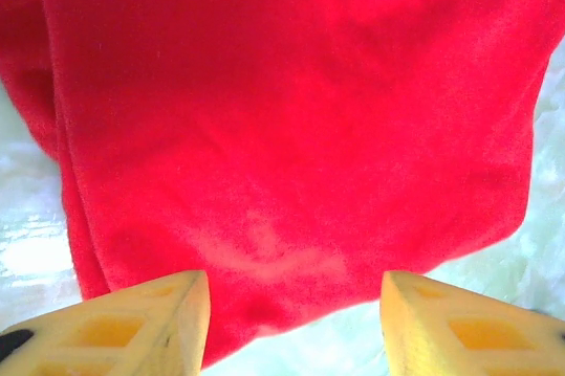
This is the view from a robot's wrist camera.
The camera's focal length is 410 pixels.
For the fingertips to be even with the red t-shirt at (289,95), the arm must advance 90 mm.
